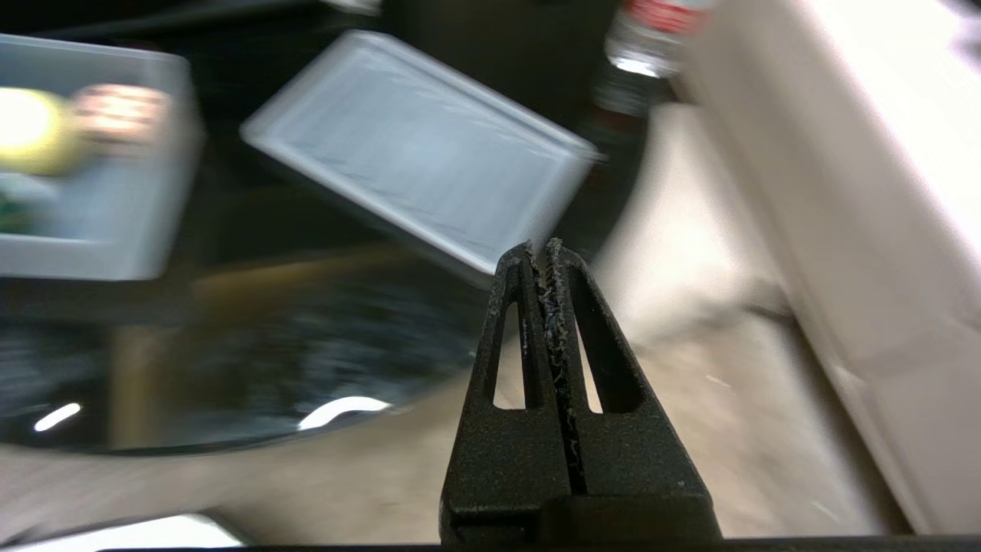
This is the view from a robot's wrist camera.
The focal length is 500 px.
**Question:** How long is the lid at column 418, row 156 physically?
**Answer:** I'd say 303 millimeters.

